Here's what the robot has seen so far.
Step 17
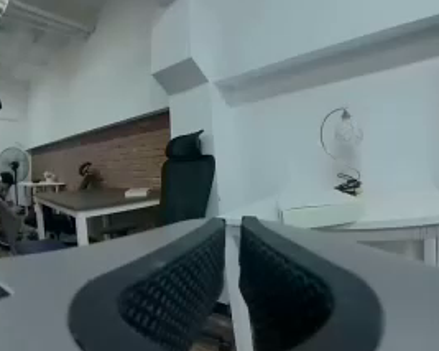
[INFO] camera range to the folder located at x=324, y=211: 68 cm
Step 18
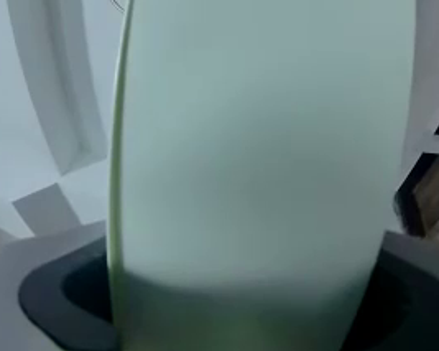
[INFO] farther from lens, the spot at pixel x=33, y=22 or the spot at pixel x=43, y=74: the spot at pixel x=43, y=74
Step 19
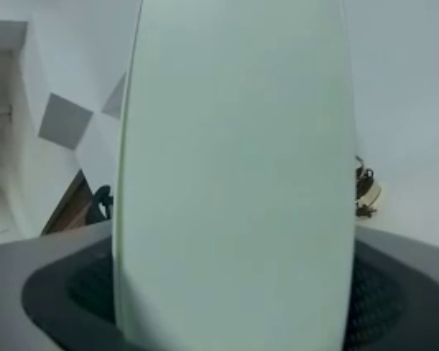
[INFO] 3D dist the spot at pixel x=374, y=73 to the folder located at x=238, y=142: 64 cm
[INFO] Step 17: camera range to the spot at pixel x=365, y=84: 109 cm
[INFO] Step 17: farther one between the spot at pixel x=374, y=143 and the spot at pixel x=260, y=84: the spot at pixel x=260, y=84
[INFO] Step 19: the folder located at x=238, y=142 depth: 7 cm
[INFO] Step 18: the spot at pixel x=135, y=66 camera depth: 6 cm
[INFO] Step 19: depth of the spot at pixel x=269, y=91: 7 cm
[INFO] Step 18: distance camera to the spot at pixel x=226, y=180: 7 cm
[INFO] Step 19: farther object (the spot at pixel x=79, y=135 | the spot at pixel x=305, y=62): the spot at pixel x=79, y=135
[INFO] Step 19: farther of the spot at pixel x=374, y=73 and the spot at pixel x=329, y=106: the spot at pixel x=374, y=73
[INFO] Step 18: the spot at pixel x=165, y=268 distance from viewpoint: 8 cm
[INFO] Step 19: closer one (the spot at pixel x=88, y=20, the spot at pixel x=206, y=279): the spot at pixel x=206, y=279
